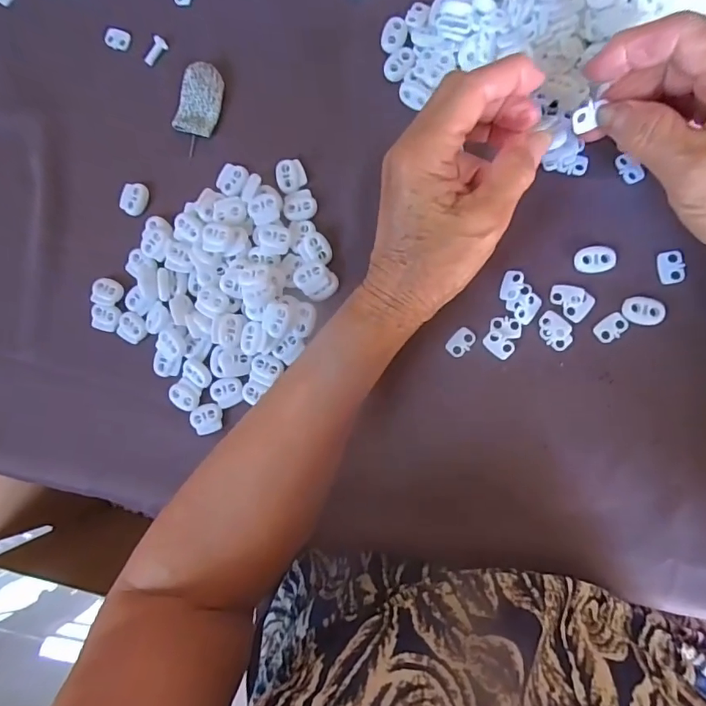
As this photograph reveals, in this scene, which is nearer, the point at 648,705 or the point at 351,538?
the point at 648,705

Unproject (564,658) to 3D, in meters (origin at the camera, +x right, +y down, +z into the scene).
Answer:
(0.096, 0.138, 0.214)

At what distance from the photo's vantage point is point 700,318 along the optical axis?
0.895 ft

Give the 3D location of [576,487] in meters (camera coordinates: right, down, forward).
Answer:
(0.134, 0.081, 0.284)

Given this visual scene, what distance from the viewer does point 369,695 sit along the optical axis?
0.184 m

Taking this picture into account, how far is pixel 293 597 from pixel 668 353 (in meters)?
0.296

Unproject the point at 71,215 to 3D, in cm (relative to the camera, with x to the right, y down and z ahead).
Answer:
(-20.9, -10.2, 35.2)

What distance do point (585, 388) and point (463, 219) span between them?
0.135m

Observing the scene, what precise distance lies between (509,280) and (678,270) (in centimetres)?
9.4

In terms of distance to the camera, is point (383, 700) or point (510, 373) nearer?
point (383, 700)

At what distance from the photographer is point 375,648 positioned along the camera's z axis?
0.710 feet

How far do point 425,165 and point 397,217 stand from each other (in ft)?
0.092

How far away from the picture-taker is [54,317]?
0.352m

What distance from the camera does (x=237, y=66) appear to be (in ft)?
1.084

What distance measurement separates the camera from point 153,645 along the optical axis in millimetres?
229

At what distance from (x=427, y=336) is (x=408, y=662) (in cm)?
17.4

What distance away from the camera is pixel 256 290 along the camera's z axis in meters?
0.302

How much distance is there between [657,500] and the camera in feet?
0.900

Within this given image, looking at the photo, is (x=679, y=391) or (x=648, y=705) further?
(x=679, y=391)

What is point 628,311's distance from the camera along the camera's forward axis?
0.914 ft

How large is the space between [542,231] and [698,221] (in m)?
0.083
